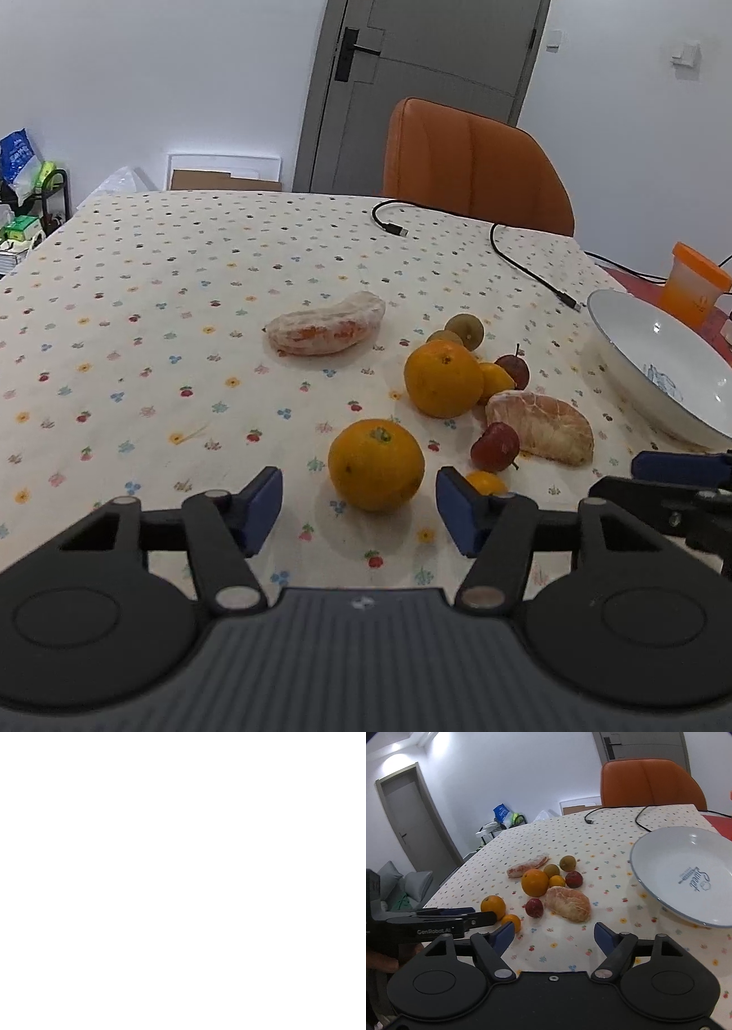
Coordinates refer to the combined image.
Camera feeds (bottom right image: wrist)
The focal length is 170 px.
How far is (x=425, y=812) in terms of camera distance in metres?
1.97

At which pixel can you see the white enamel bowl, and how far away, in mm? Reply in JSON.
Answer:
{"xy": [681, 878], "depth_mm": 187}

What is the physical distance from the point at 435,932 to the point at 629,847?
31.5 cm

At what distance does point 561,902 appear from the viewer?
21.3 cm

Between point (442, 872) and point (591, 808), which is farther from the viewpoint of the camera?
point (442, 872)

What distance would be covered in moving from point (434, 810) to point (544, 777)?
184.2cm

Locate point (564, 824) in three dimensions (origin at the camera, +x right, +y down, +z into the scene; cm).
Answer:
(2.9, -17.3, 47.9)

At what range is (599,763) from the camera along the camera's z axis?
128.0 cm

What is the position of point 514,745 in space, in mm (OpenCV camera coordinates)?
(-419, -1467, 1345)

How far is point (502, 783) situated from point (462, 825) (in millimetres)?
1099

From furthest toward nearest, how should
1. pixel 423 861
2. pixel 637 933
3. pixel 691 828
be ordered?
pixel 423 861, pixel 691 828, pixel 637 933

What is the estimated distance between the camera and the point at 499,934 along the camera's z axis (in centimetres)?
10.5

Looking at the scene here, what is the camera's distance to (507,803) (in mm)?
1872

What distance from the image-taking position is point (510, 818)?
184.7cm

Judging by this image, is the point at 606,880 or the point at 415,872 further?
the point at 415,872

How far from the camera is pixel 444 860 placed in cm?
238.1

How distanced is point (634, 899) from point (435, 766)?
3029 mm

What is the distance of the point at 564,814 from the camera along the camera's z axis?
5.578ft
